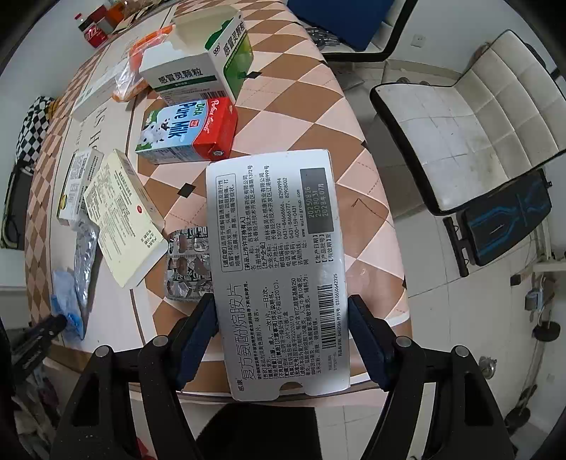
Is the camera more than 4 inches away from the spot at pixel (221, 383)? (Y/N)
Y
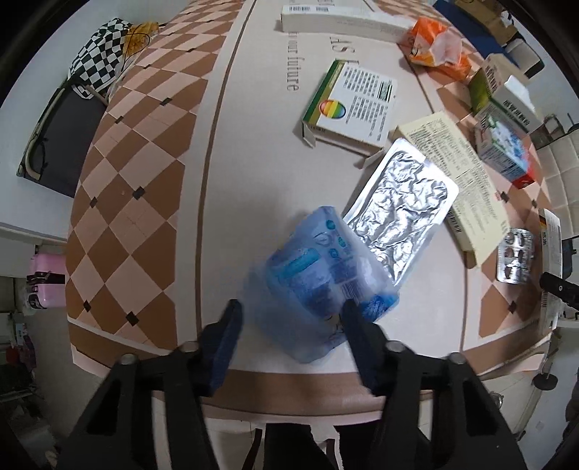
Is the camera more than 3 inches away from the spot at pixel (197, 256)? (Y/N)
Y
